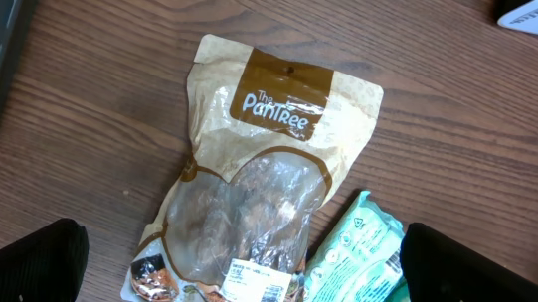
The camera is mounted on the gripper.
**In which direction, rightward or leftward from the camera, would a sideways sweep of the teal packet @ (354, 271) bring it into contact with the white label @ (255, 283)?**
Leftward.

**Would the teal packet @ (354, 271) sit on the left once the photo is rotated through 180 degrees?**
Yes.

